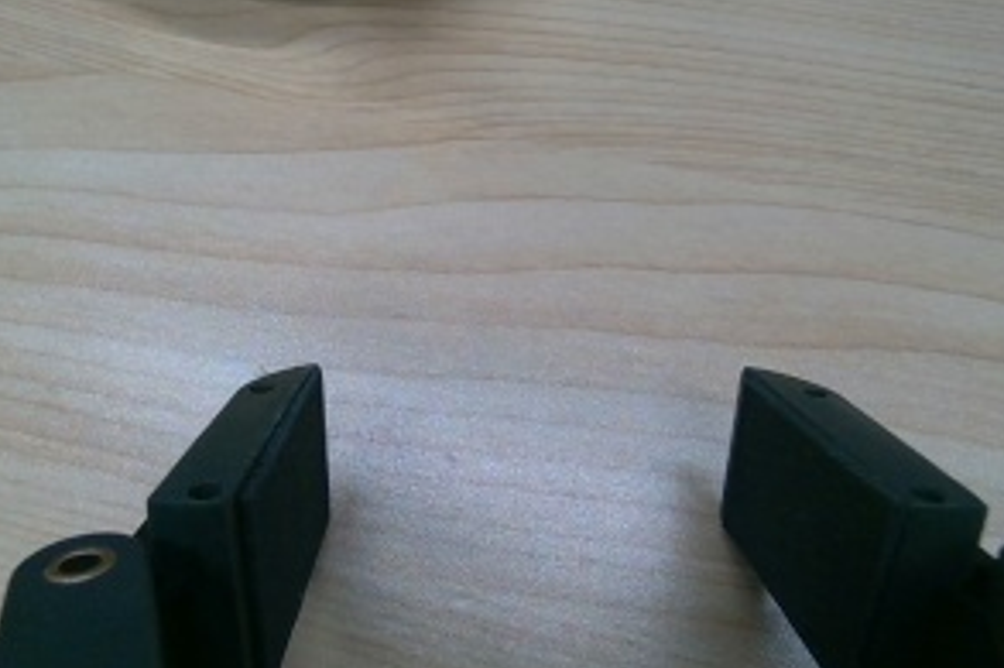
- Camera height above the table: 10.7 cm
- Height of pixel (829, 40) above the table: 0.0 cm
